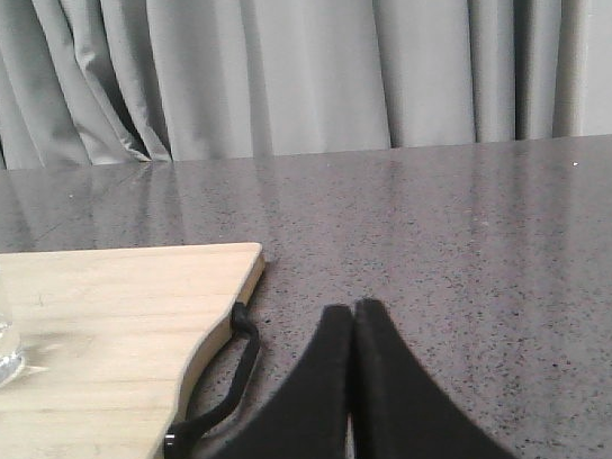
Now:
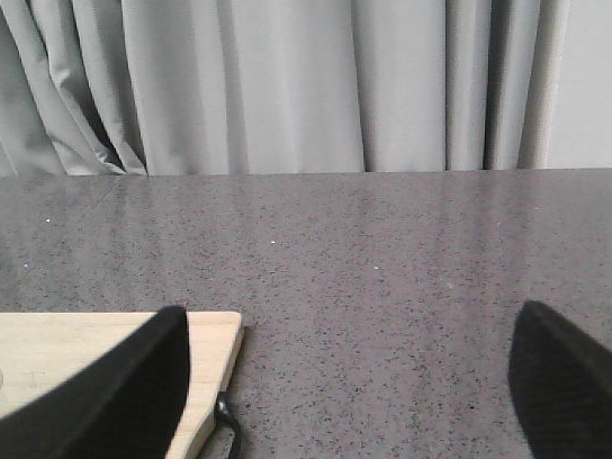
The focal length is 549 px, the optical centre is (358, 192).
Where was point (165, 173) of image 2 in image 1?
[190, 158]
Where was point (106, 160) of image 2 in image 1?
[131, 146]
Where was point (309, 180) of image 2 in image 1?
[334, 156]
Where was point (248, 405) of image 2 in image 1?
[267, 321]
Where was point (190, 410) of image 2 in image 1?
[204, 314]
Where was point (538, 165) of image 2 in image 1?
[574, 134]
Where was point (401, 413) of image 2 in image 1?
[436, 321]
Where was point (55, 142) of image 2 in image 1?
[82, 133]
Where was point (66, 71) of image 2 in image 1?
[92, 54]
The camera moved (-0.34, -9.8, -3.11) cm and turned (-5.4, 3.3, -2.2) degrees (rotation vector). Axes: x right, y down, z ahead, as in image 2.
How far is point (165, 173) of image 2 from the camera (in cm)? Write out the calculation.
Match in image 1: (190, 158)
Lens distortion: small
Without the rotation = (190, 158) rotated by (5.4, -3.3, 2.2) degrees = (155, 97)
Shift in y = 97 - 173 = -76 px
Pixels from centre = 97 - 192 = -95 px
Depth = (focal length * move down - pixels from centre * move ahead) / shift = (549 * (-9.8) - (-95) * (-3.11)) / (-76) = (-5380.2 - 295.45) / (-76) = -5675.65 / (-76) = 74.7 cm
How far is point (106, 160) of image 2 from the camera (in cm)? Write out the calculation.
Match in image 1: (131, 146)
Lens distortion: small
Without the rotation = (131, 146) rotated by (5.4, -3.3, 2.2) degrees = (93, 82)
Shift in y = 82 - 160 = -78 px
Pixels from centre = 82 - 192 = -110 px
Depth = (focal length * move down - pixels from centre * move ahead) / shift = (549 * (-9.8) - (-110) * (-3.11)) / (-78) = (-5380.2 - 342.1) / (-78) = -5722.3 / (-78) = 73.4 cm
